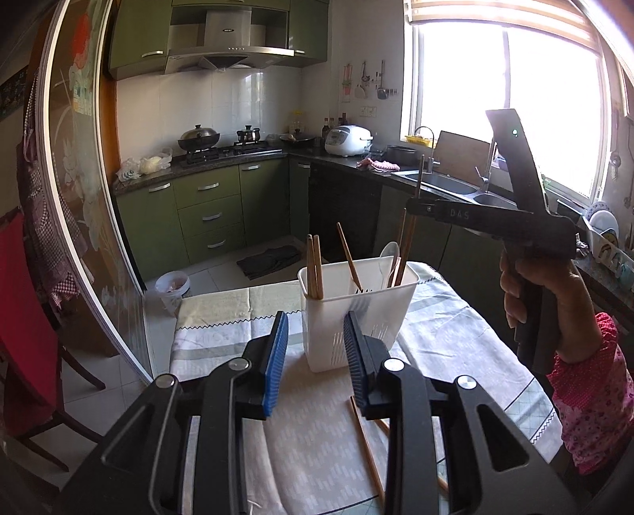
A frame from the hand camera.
What's the z-distance of the white slotted plastic utensil holder @ (325, 324) from the camera?
A: 0.3 m
B: 0.6 m
A
For the log: distance between the spot at (272, 63) and the white slotted plastic utensil holder @ (325, 324)?
A: 2.2 m
B: 1.3 m
A
Give the depth of the spot at (176, 307) relative to the camera.
A: 0.7 m
B: 1.3 m
C: 0.4 m
D: 2.3 m
B
Give me the depth of the spot at (392, 63).
A: 1.9 m
B: 2.8 m
C: 1.3 m
C
Estimate the real-world distance between the spot at (188, 375) and the spot at (176, 307).
A: 1.2 m
B: 2.4 m
C: 0.6 m
D: 5.0 m
A
